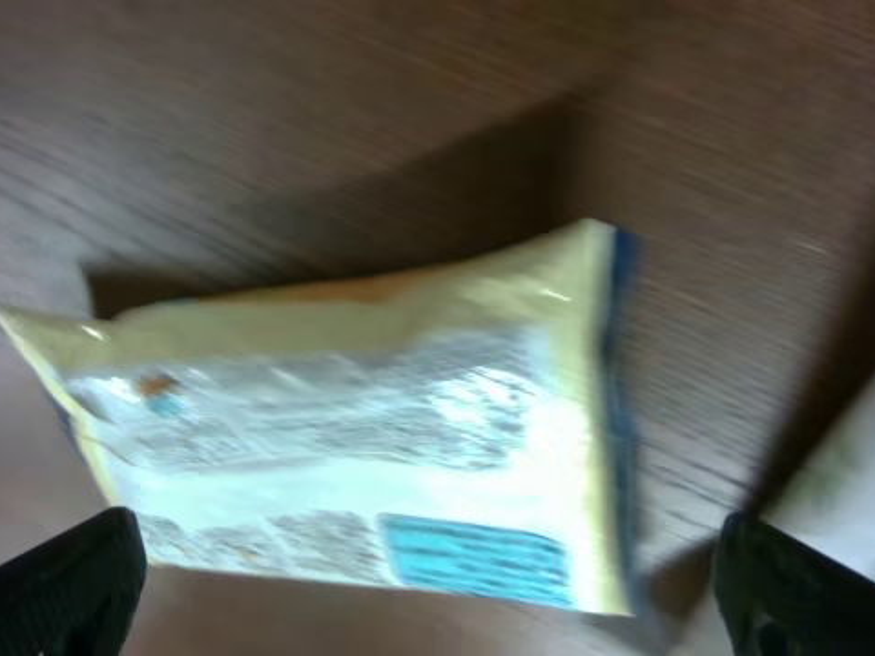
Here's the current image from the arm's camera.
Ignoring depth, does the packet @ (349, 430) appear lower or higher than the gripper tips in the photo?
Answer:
higher
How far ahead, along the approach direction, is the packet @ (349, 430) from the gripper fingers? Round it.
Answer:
0.07 m
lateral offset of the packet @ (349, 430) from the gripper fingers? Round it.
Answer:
left by 0.02 m
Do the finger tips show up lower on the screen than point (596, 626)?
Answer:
no
